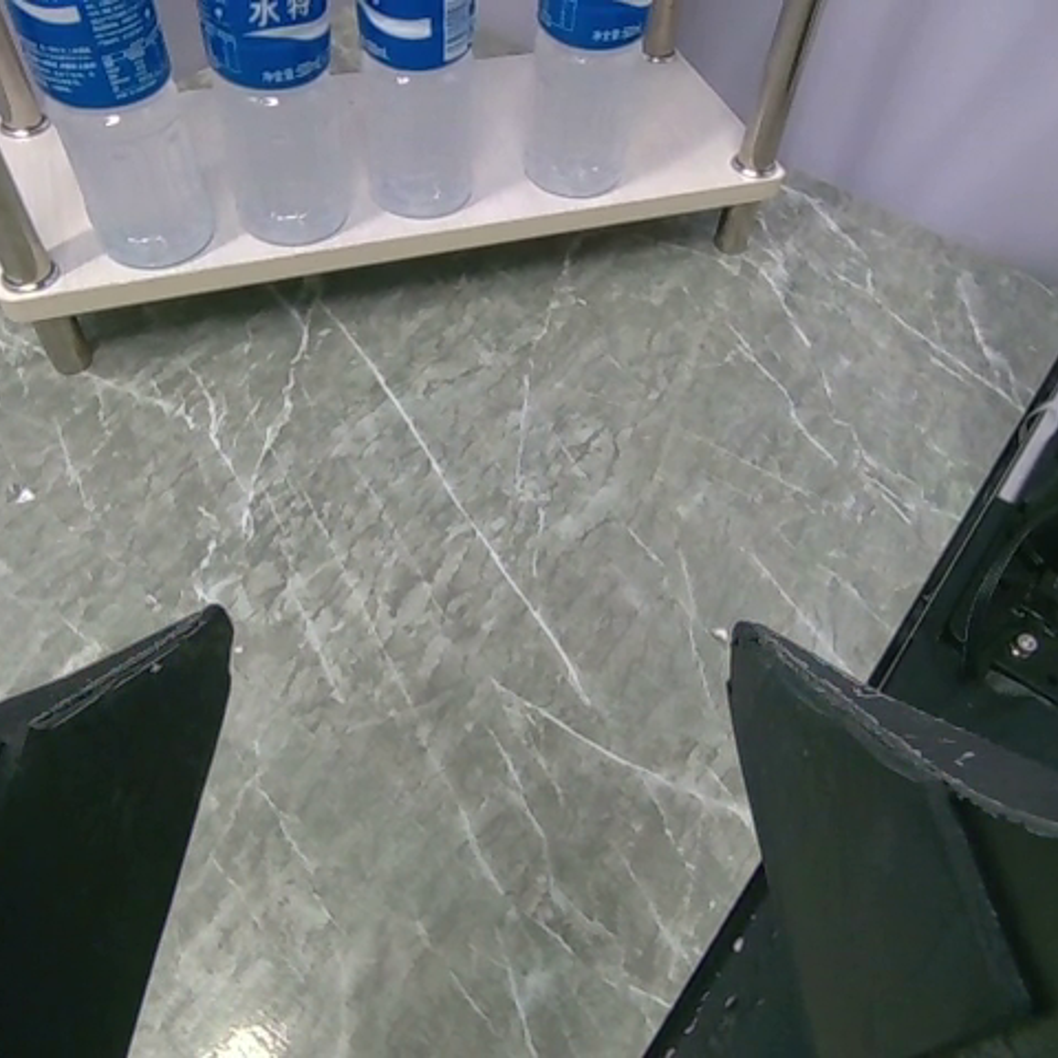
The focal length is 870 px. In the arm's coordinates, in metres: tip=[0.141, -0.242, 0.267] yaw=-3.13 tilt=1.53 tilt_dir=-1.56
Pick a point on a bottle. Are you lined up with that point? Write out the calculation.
Bottle: pixel (98, 54)
Where the gripper would land if it went straight down: (448, 951)
Offset right in the picture ~ -0.184 m
Offset up in the picture ~ 0.334 m
Picture right, in the arm's axes = (cos(yaw), sin(yaw)) = (cos(-3.13), sin(-3.13)) = (-1.000, -0.012)
Picture up, in the arm's axes = (-sin(yaw), cos(yaw)) = (0.012, -1.000)
Move = offset right * picture right + offset up * picture up = -0.184 * (-1.000, -0.012) + 0.334 * (0.012, -1.000) = (0.188, -0.332) m
New position = tip + move = (0.141, -0.242) + (0.188, -0.332) = (0.329, -0.574) m
Distance to move = sqrt(0.188**2 + (-0.332)**2) = 0.382 m
Lined up (within 0.02 m)? 0.382 >= 0.02, so no
